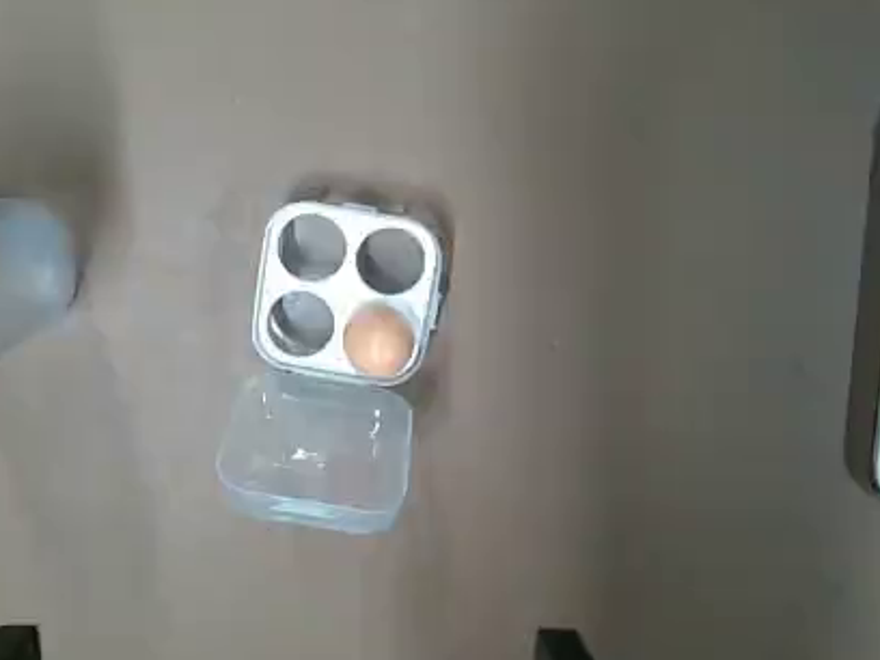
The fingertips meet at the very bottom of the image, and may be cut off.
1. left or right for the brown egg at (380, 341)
Right
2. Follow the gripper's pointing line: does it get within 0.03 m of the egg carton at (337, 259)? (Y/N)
N
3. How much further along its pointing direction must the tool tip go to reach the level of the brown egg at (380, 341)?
About 331 mm
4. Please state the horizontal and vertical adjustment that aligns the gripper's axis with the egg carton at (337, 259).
2 mm to the right / 72 mm up
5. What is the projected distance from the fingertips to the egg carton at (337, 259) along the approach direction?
About 363 mm
